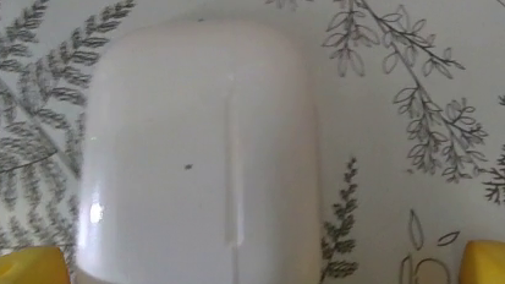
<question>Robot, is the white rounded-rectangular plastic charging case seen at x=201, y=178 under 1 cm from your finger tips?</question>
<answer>nope</answer>
